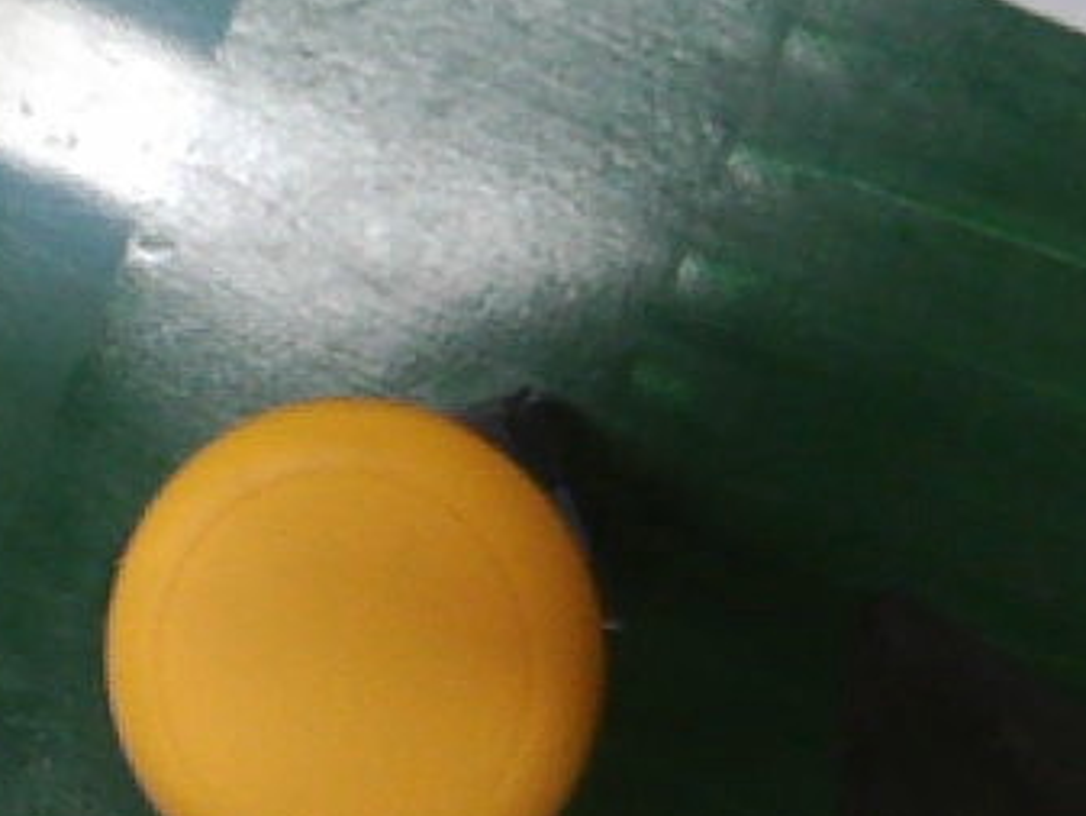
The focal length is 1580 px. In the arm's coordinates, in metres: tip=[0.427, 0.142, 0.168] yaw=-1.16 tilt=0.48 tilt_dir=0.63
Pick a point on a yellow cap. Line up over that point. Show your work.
Yellow cap: pixel (356, 653)
Spot straight below the gripper: (395, 743)
Gap right in the picture: about 0.000 m
Gap up in the picture: about 0.009 m
Picture right, in the arm's axes = (cos(yaw), sin(yaw)) = (cos(-1.16), sin(-1.16)) = (0.399, -0.917)
Picture up, in the arm's axes = (-sin(yaw), cos(yaw)) = (0.917, 0.399)
Move = gap right * picture right + gap up * picture up = 0.000 * (0.399, -0.917) + 0.009 * (0.917, 0.399) = (0.008, 0.004) m
Goal = tip + move = (0.427, 0.142) + (0.008, 0.004) = (0.435, 0.146) m
Distance to move = sqrt(0.008^2 + 0.004^2) = 0.009 m
Lined up to begin with (within 0.02 m)? 0.009 < 0.02, so yes
